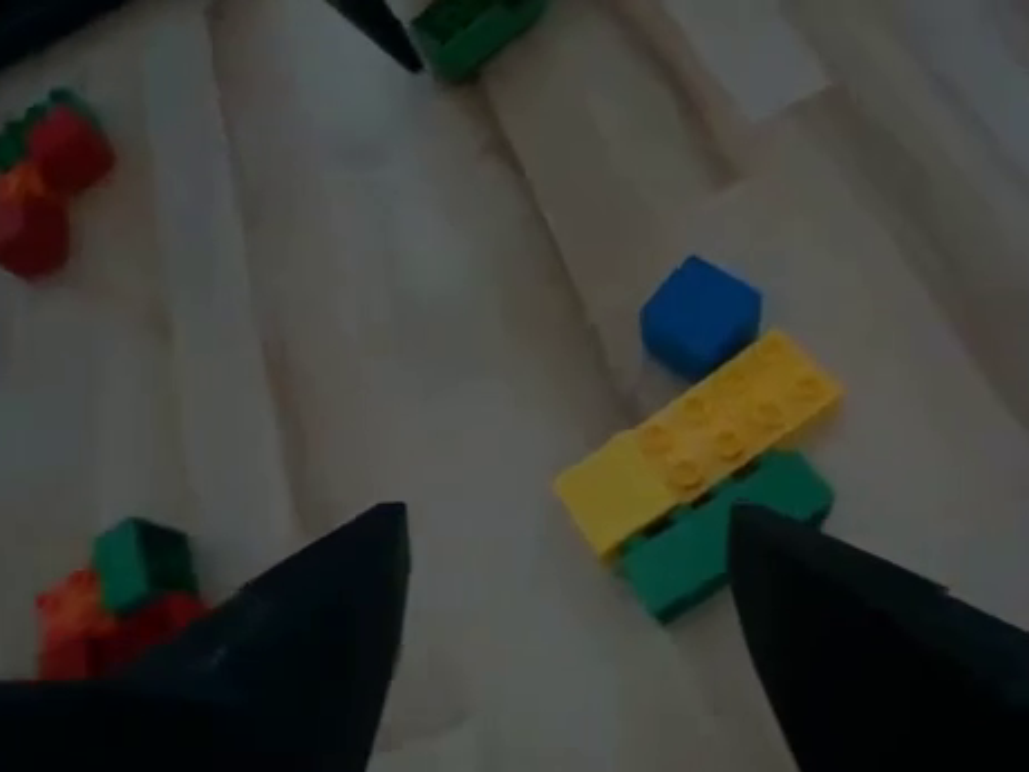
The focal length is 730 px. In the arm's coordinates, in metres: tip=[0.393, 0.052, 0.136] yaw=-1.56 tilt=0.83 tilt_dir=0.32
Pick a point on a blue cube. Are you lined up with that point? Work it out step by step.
Blue cube: at (699, 312)
Going straight down, the gripper lands at: (680, 636)
Gap right in the image ≈ 0.019 m
Gap up in the image ≈ 0.101 m
Image right, in the arm's axes = (cos(yaw), sin(yaw)) = (cos(-1.56), sin(-1.56)) = (0.011, -1.000)
Image up, in the arm's axes = (-sin(yaw), cos(yaw)) = (1.000, 0.011)
Move = gap right × image right + gap up × image up = 0.019 × (0.011, -1.000) + 0.101 × (1.000, 0.011) = (0.101, -0.018) m
New position = tip + move = (0.393, 0.052) + (0.101, -0.018) = (0.494, 0.034) m
Distance to move = √(0.101² + (-0.018)²) = 0.103 m
Lined up (within 0.02 m)? 0.103 ≥ 0.02, so no
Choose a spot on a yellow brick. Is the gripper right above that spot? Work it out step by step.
Yellow brick: at (699, 444)
Going straight down, the gripper lands at: (680, 636)
Gap right in the image ≈ 0.014 m
Gap up in the image ≈ 0.057 m
Image right, in the arm's axes = (cos(yaw), sin(yaw)) = (cos(-1.56), sin(-1.56)) = (0.011, -1.000)
Image up, in the arm's axes = (-sin(yaw), cos(yaw)) = (1.000, 0.011)
Move = gap right × image right + gap up × image up = 0.014 × (0.011, -1.000) + 0.057 × (1.000, 0.011) = (0.057, -0.013) m
New position = tip + move = (0.393, 0.052) + (0.057, -0.013) = (0.450, 0.039) m
Distance to move = √(0.057² + (-0.013)²) = 0.058 m
Lined up (within 0.02 m)? 0.058 ≥ 0.02, so no
